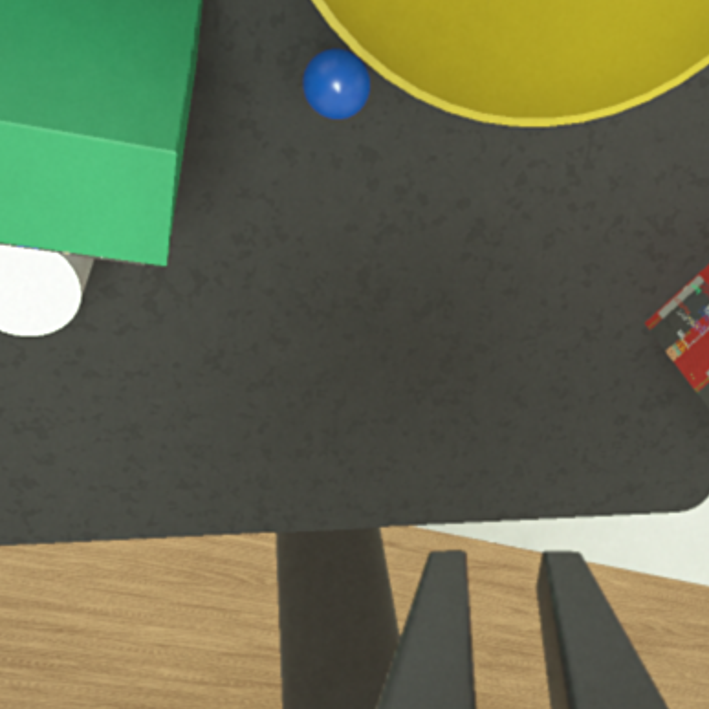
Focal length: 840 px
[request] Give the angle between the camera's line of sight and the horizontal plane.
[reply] Approx. 56°
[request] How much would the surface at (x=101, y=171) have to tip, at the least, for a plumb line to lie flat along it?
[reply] Approx. 75°
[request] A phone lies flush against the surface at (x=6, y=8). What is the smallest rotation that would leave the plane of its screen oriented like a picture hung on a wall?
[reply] Approx. 15°
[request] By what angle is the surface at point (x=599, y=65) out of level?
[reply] Approx. 71°
